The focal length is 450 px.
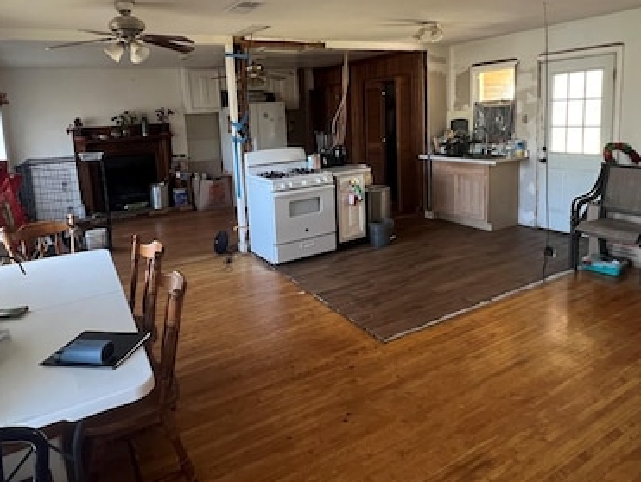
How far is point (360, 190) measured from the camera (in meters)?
4.83

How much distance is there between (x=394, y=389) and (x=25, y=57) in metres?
5.77

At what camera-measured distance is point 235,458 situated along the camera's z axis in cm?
213

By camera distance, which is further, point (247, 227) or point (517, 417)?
point (247, 227)

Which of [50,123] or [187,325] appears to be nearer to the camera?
[187,325]

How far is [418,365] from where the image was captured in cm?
276

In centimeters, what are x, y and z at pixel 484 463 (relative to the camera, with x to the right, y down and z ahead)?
(69, 91, 208)

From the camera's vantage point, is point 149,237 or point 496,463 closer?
point 496,463

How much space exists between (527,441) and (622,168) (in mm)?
3091

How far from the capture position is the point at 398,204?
6.53 m

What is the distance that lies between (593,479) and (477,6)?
10.6 ft

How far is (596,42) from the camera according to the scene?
13.9 ft

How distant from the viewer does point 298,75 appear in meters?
7.61

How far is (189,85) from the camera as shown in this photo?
698cm

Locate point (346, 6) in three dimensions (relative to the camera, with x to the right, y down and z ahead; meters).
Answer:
(0.20, -1.87, 3.30)

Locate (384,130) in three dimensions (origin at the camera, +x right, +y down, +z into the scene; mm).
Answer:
(928, -1668, 6415)

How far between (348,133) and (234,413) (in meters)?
5.32

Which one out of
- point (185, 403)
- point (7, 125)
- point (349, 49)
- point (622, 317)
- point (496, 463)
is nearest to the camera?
point (496, 463)

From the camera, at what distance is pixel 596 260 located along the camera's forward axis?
412 cm

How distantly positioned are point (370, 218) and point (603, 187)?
7.45 ft

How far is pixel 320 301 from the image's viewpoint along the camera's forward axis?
367cm

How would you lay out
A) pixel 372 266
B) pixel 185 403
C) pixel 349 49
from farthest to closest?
pixel 349 49
pixel 372 266
pixel 185 403

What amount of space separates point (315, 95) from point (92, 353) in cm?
700
